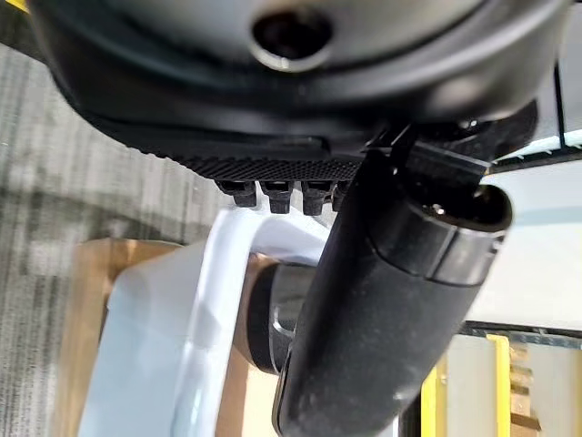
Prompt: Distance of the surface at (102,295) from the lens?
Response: about 41.1 centimeters

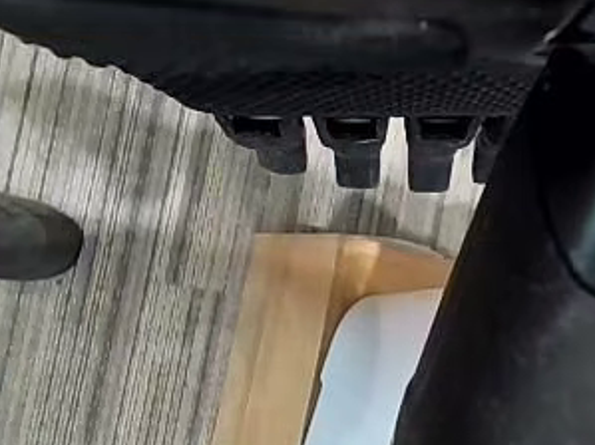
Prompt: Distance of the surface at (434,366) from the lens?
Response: about 6.4 centimeters

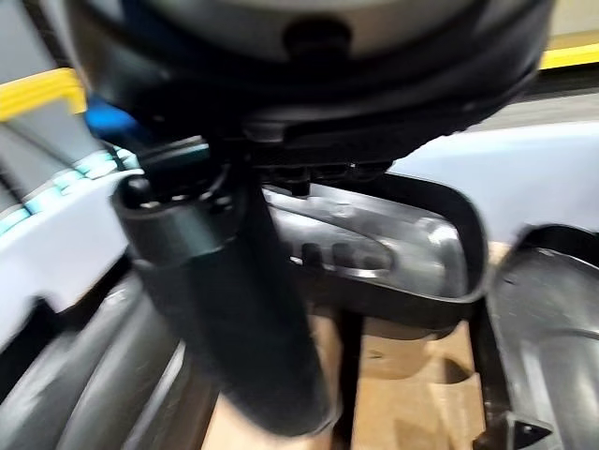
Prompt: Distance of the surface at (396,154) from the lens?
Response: about 6.1 centimeters

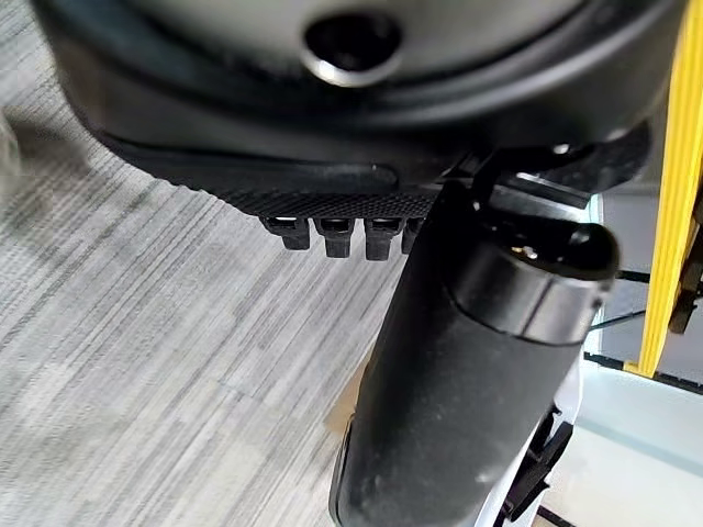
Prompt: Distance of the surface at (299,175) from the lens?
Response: about 6.2 centimeters

